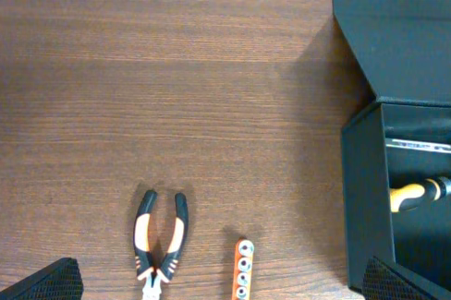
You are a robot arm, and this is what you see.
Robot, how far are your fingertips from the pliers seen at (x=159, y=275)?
It measures 22.9cm.
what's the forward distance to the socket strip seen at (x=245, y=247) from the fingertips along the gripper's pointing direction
Estimated 17.0cm.
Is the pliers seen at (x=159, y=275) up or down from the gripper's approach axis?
It's down.
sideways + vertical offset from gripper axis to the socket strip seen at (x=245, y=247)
Shift 2.2cm right and 13.9cm down.
